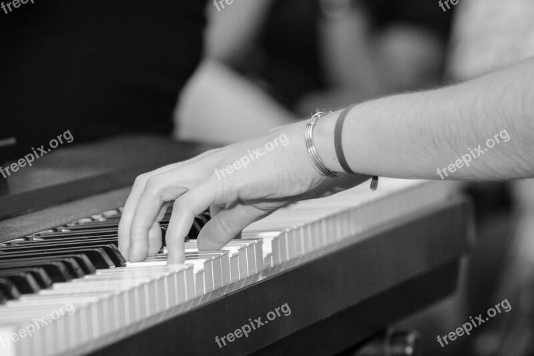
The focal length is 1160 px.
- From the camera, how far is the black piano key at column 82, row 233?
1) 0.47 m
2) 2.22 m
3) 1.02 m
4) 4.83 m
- 3)
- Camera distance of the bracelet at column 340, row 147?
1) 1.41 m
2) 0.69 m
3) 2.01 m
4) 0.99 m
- 4)
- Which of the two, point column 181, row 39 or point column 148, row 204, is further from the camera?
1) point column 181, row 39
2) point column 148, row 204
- 1)
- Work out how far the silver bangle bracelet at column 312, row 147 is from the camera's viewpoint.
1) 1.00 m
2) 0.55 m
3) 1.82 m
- 1)
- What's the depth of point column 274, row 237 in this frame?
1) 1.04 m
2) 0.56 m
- 1)
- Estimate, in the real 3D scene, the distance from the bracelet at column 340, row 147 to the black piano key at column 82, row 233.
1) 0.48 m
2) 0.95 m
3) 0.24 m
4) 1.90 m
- 3)
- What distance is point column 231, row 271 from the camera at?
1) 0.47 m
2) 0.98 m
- 2)
